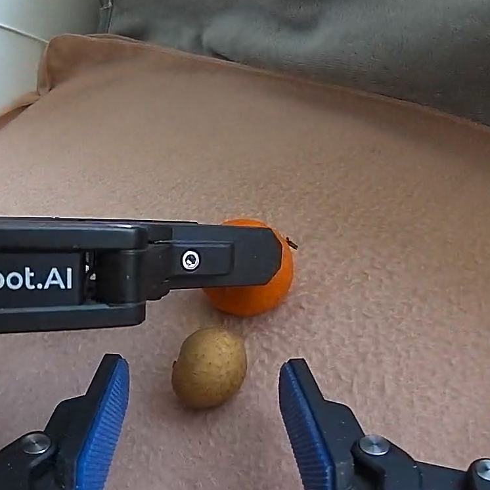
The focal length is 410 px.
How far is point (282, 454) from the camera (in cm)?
12.1
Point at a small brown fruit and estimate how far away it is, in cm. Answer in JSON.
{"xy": [209, 370], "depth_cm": 12.6}
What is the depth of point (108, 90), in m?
0.311
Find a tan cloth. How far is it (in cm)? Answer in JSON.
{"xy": [454, 254], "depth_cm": 15.0}
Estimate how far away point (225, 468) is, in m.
0.121
